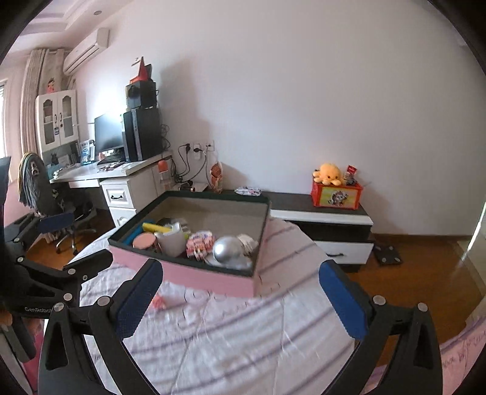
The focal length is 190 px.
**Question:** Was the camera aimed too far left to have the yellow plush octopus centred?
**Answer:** yes

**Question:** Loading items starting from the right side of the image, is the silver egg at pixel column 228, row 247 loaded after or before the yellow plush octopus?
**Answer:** after

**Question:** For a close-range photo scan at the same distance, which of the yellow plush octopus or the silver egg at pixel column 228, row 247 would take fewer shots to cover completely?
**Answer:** the silver egg

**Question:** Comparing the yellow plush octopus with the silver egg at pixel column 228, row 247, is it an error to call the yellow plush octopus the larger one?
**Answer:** no

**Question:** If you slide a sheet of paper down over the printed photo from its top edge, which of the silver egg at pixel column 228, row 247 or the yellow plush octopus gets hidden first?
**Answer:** the yellow plush octopus

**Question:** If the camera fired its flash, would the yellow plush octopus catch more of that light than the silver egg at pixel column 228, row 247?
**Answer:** no

